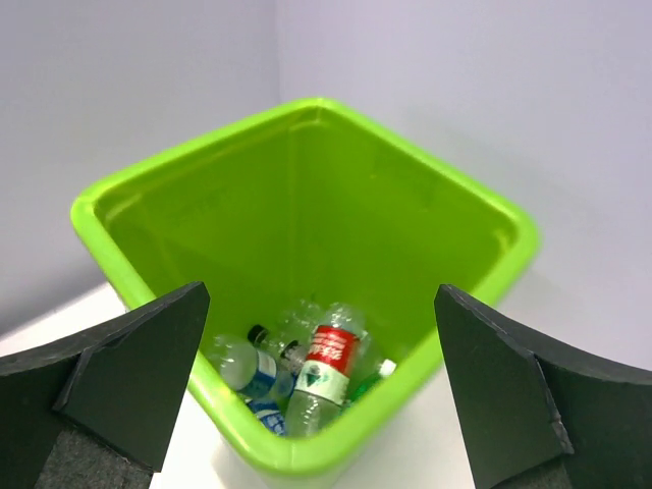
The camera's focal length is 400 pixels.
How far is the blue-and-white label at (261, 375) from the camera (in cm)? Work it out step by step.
Real size: about 5.5 cm
Opposite edges: (251, 398), (270, 356)
Apparent size = sqrt((270 - 251)^2 + (398 - 356)^2) = 46 px
Depth = focal length * real size / apparent size = 400 * 5.5 / 46 = 47.8 cm
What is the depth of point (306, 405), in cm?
47.0
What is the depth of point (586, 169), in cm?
42.0
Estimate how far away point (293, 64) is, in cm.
71.2
